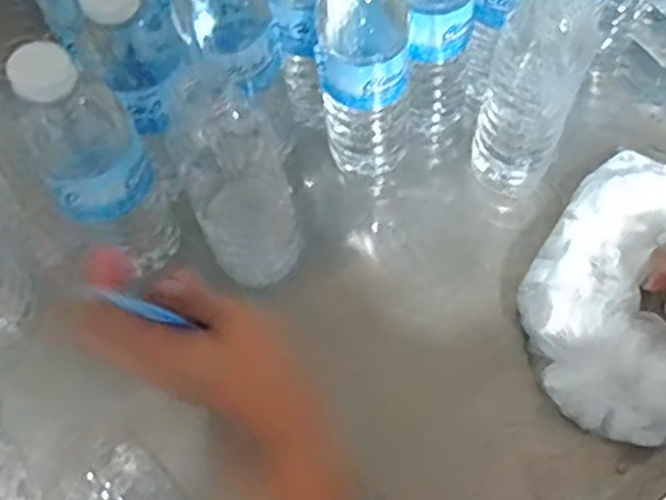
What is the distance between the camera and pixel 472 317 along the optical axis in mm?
549

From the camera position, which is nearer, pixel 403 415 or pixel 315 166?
pixel 403 415

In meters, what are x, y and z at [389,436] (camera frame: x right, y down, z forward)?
(0.039, 0.126, 0.506)

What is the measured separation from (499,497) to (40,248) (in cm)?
37.5

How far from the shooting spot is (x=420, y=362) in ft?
1.757

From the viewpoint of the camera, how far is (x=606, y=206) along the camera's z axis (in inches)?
21.29

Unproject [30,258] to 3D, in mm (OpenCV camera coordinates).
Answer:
(-217, 7, 578)

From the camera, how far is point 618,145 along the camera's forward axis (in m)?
0.608

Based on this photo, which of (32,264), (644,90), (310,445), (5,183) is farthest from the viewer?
(644,90)

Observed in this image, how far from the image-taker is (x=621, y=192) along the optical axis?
53.5 cm

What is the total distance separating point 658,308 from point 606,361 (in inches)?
3.48

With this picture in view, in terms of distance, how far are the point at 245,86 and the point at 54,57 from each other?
123 millimetres

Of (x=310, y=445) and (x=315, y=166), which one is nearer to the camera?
(x=310, y=445)

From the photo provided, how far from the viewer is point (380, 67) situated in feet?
1.596

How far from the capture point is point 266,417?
1.247ft

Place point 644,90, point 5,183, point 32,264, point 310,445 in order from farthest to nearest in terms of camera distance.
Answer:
point 644,90, point 32,264, point 5,183, point 310,445

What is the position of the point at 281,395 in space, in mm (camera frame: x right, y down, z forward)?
(-25, 74, 386)

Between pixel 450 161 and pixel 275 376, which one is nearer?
pixel 275 376

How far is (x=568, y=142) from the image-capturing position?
62.0cm

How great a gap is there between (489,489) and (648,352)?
14.0 cm

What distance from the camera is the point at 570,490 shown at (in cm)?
49.3

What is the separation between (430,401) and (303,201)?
0.202 meters

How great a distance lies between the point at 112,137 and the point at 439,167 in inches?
10.24
